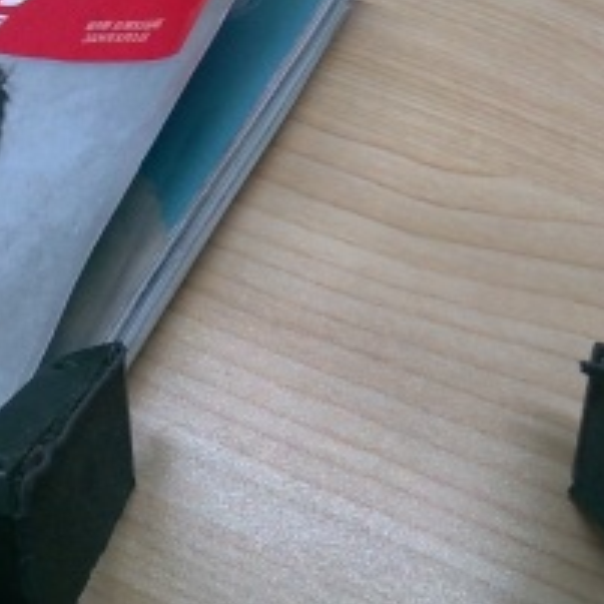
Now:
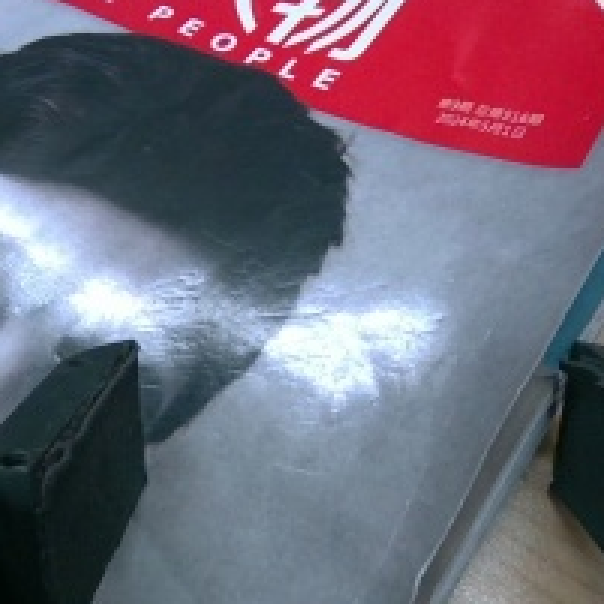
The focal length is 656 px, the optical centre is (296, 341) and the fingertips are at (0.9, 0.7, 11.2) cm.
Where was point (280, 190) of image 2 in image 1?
out of view
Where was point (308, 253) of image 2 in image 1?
out of view
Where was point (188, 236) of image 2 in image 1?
out of view
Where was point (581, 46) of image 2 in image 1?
out of view
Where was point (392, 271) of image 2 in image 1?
[36, 171]
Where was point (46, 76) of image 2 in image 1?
out of view
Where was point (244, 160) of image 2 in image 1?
out of view
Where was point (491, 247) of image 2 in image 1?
[113, 133]
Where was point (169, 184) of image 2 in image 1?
out of view
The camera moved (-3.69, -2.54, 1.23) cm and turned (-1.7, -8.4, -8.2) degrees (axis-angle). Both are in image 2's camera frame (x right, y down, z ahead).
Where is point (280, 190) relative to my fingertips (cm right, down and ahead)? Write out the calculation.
Match in image 1: out of view, so can't triangulate
Depth by eye ≈ 11.2 cm
Right of the camera = (x − centre x) × depth ÷ focal length = (280 − 296) × 11.2 ÷ 656 = -0.3 cm
Down from the camera = (y − centre y) × depth ÷ focal length = (190 − 341) × 11.2 ÷ 656 = -2.6 cm
Offset = (right, down, depth) − fingertips = (-0.3, -2.6, 11.2) − (0.9, 0.7, 11.2) = (-1.2, -3.3, 0.0) cm
Between the fingers? no
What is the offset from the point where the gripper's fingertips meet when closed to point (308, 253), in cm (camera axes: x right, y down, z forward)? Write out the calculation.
Match in image 1: out of view, so can't triangulate
Depth by eye ≈ 10.4 cm
Right of the camera = (x − centre x) × depth ÷ focal length = (308 − 296) × 10.4 ÷ 656 = 0.2 cm
Down from the camera = (y − centre y) × depth ÷ focal length = (253 − 341) × 10.4 ÷ 656 = -1.4 cm
Offset = (right, down, depth) − fingertips = (0.2, -1.4, 10.4) − (0.9, 0.7, 11.2) = (-0.7, -2.1, -0.8) cm
Between the fingers? no
